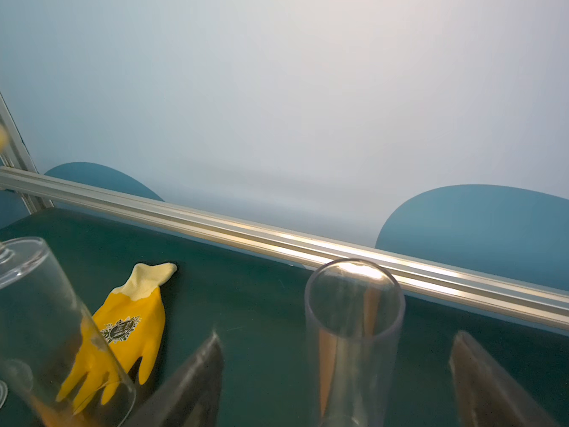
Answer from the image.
how far between the spot at pixel x=94, y=419 and the spot at pixel x=355, y=421
[mm]
=> 190 mm
how far between the spot at pixel x=148, y=274 and the spot at pixel x=206, y=13
[mm]
=> 366 mm
how far between the spot at pixel x=102, y=363 and the spot at pixel x=86, y=180
[mm]
=> 549 mm
In this image, which is closer: the spot at pixel x=206, y=13 or the spot at pixel x=86, y=180?
=> the spot at pixel x=206, y=13
What is the distance between the camera and the spot at pixel x=355, y=421 in mm?
=> 154 mm
Check whether the spot at pixel x=151, y=83 lies at a greater depth than the spot at pixel x=94, y=419. True or false?
=> true
